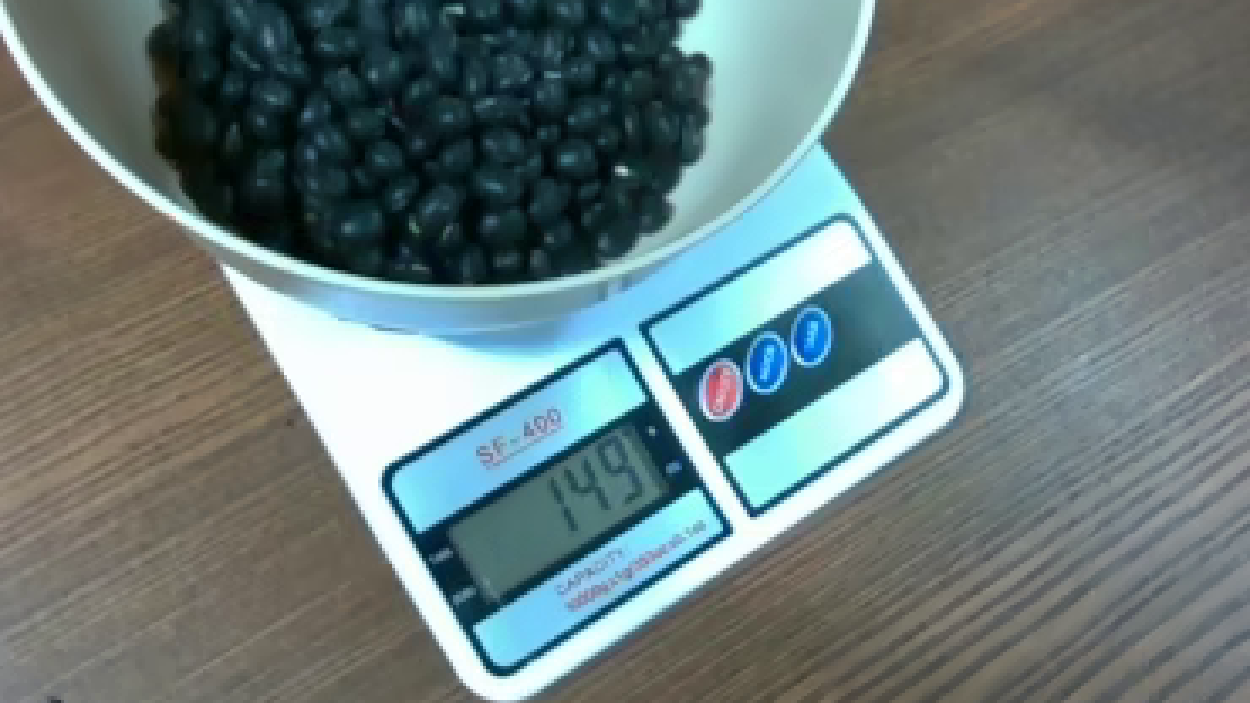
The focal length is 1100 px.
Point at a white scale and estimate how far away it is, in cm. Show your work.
Location: (582, 454)
Edges: (359, 498), (857, 199)
Size in the image = sqrt((857 - 359)^2 + (498 - 199)^2) = 581 px
Physical size ≈ 15.0 cm
Distance from the camera = focal length * physical size / size in the image = 1100 * 15.0 / 581 = 28.4 cm
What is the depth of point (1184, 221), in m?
0.34
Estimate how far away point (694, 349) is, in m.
0.28
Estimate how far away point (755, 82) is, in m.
0.25
